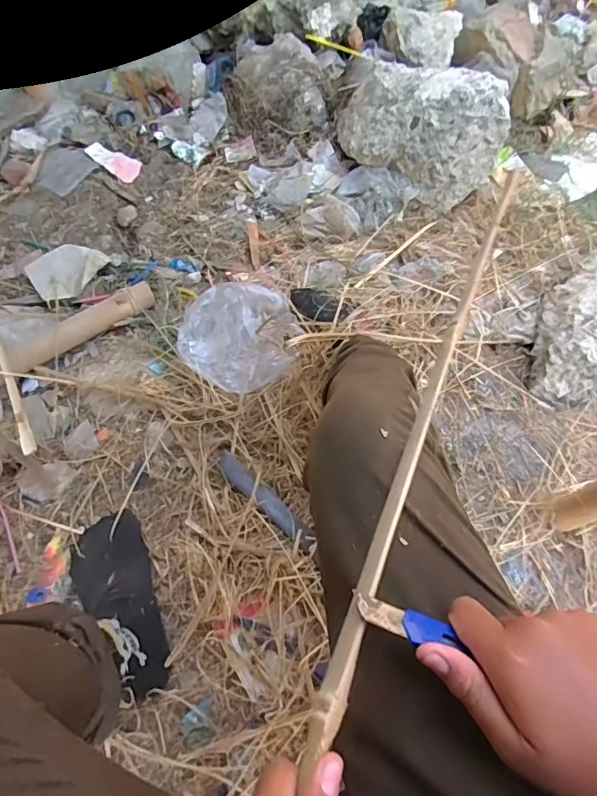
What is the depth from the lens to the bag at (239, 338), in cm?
79.3
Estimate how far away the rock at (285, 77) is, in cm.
112.3
